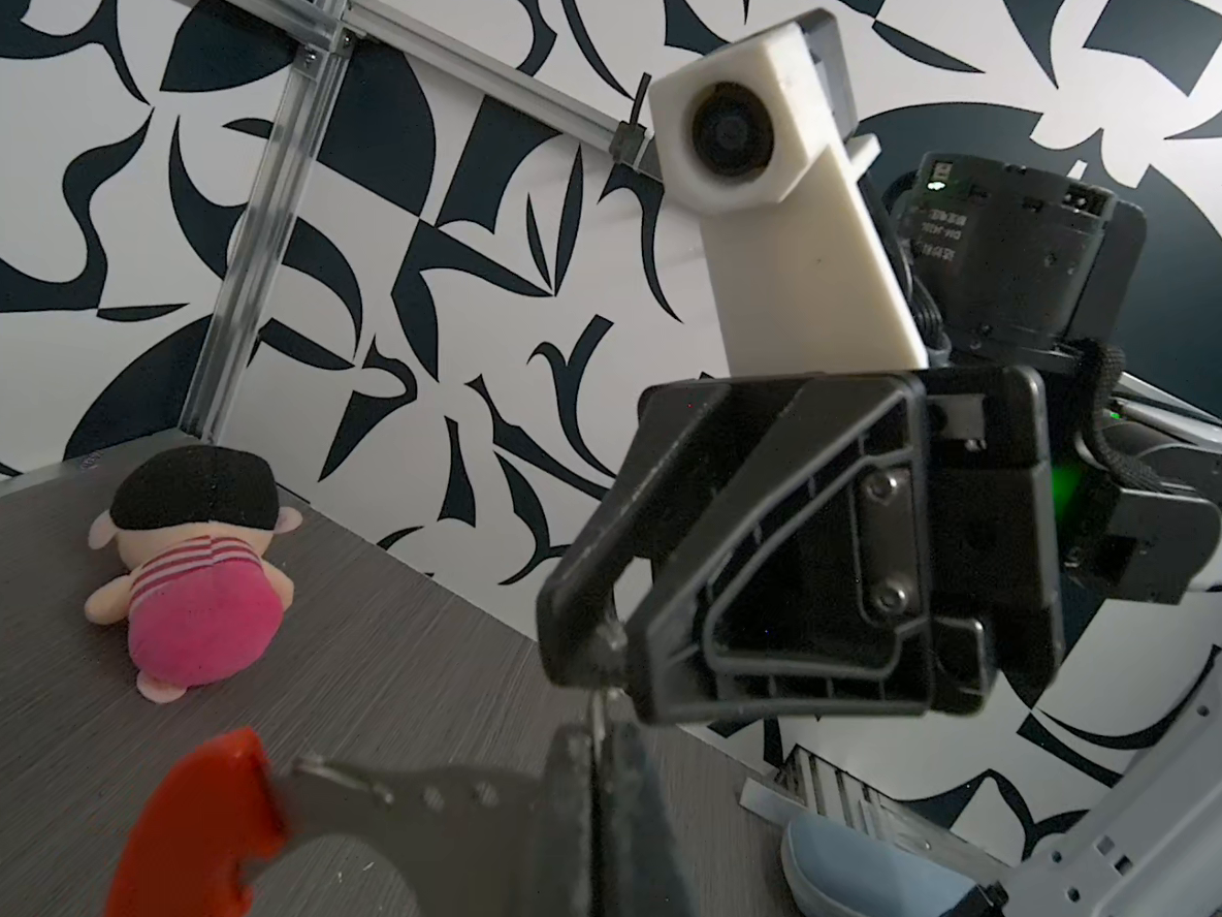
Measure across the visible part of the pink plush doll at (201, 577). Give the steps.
Physical size ≈ 16.8 cm
Edge pixels: (132, 473), (256, 659)
Apparent size = √((256 - 132)² + (659 - 473)²) = 224 px
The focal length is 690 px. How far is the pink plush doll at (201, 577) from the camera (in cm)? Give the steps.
Distance = focal length · physical size / apparent size = 690 · 16.8 / 224 = 51.8 cm
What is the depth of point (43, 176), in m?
0.509
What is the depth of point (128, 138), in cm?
56.0
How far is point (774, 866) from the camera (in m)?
0.082
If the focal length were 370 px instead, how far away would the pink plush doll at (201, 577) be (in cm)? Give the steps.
Distance = focal length · physical size / apparent size = 370 · 16.8 / 224 = 27.8 cm
